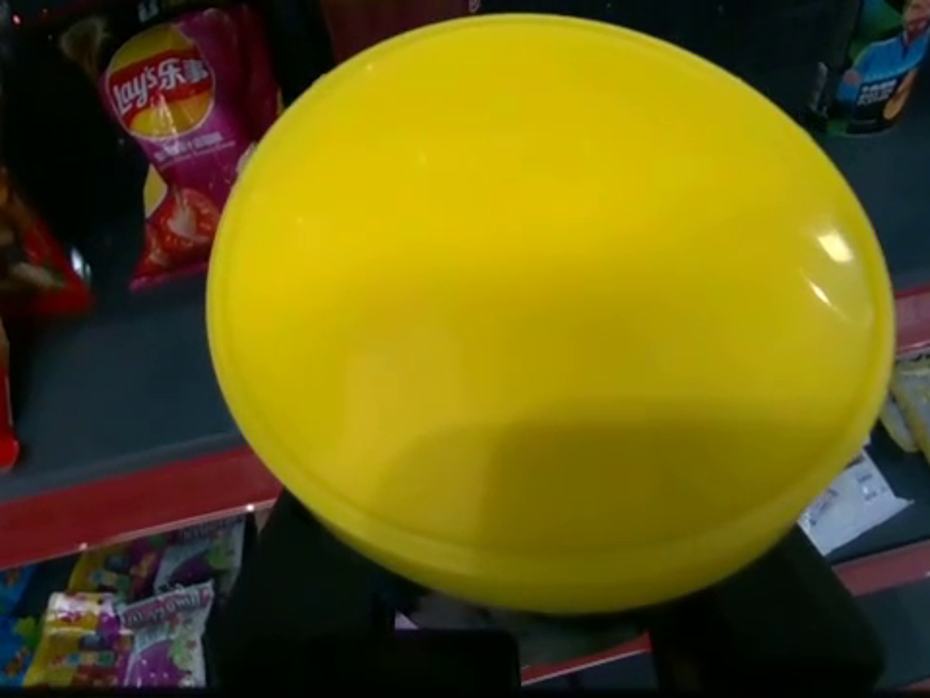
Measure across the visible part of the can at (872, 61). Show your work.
Physical span ≈ 5.9 cm
Endpoints: (839, 48), (915, 79)
Apparent span = √((915 − 839)² + (79 − 48)²) = 82 px
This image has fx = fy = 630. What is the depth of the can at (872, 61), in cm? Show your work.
Depth = focal length × physical span / apparent span = 630 × 5.9 / 82 = 45.3 cm
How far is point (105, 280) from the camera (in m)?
0.484
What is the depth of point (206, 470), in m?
0.340
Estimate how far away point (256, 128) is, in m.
0.458
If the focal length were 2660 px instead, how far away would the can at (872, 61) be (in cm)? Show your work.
Depth = focal length × physical span / apparent span = 2660 × 5.9 / 82 = 191.4 cm
